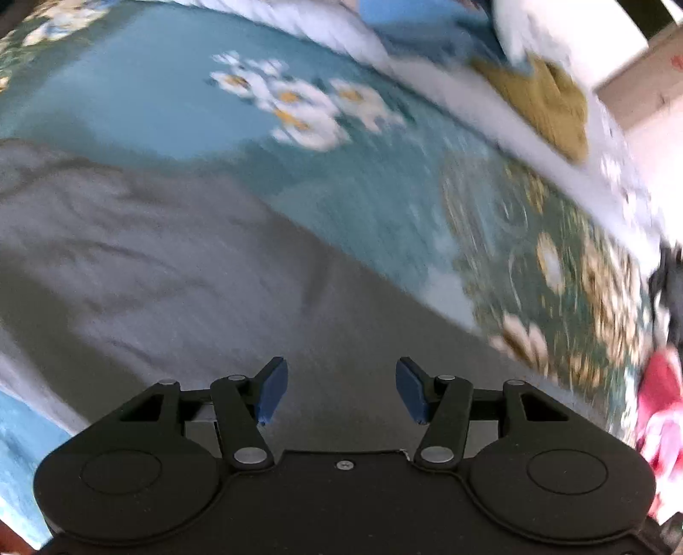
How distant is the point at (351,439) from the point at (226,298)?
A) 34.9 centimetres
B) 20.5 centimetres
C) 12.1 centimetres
C
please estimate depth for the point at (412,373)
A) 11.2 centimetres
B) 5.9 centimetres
A
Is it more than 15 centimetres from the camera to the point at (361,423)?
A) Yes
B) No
A
